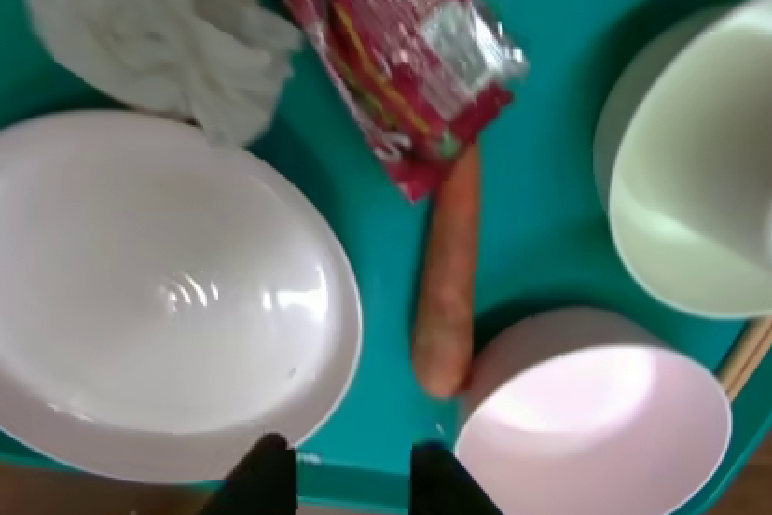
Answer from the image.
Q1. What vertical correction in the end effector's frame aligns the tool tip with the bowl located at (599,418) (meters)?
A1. Down 0.144 meters

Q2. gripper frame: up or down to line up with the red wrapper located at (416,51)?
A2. Up

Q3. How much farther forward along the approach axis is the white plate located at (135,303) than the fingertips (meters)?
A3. Approximately 0.161 meters

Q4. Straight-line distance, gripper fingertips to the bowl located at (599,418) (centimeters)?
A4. Approximately 25.7 centimeters

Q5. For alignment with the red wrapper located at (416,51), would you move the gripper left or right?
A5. Right

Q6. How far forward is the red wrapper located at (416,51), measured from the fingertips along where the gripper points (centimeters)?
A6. Approximately 14.9 centimeters

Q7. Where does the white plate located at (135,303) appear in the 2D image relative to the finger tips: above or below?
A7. Above

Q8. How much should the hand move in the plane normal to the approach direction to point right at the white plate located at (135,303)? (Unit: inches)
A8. Left 3.9 inches and down 2.7 inches

